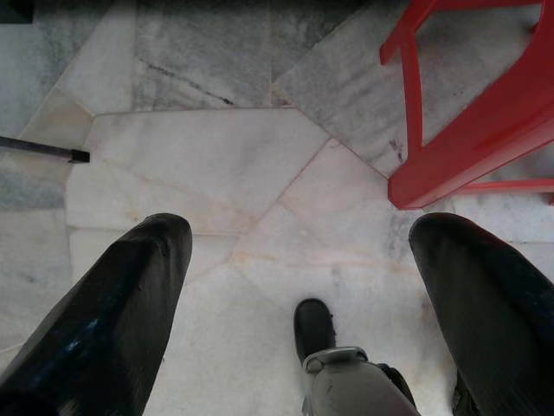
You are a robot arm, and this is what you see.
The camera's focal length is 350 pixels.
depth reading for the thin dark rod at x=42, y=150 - 63.9 cm
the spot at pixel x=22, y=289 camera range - 68.1 cm
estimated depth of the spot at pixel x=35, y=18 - 75.0 cm
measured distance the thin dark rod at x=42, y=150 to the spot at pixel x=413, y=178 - 64.9 cm
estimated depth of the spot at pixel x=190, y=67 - 70.9 cm
